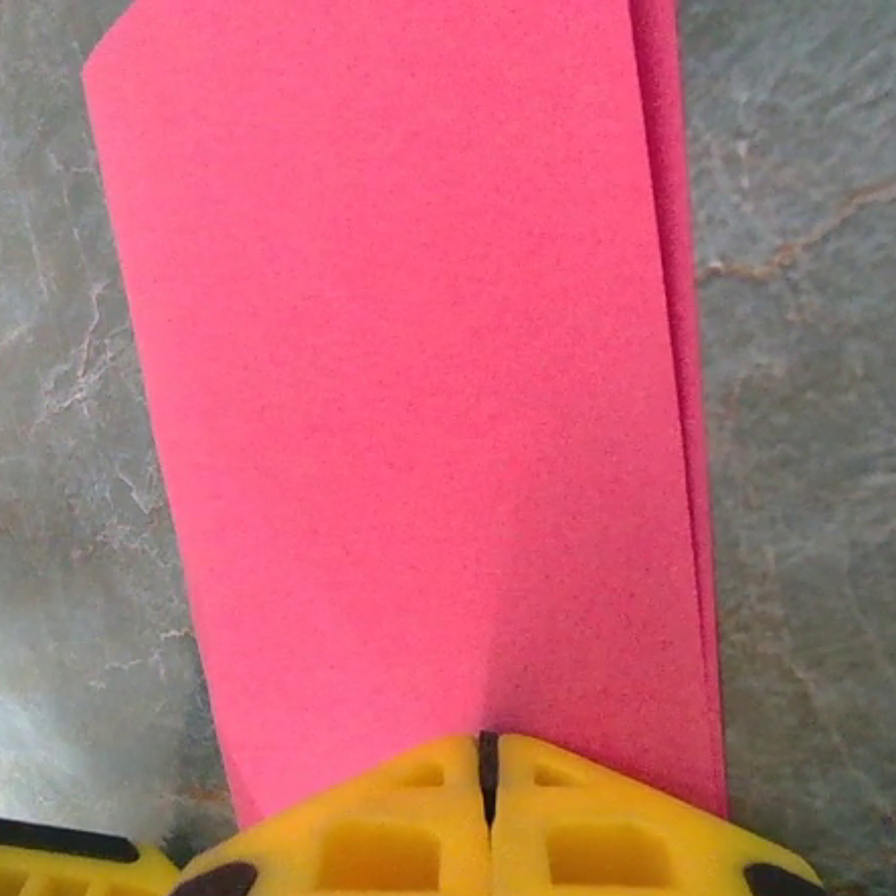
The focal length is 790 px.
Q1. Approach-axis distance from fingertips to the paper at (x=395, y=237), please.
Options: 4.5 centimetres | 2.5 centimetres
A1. 2.5 centimetres

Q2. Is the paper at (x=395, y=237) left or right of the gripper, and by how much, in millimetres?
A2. left 12 millimetres

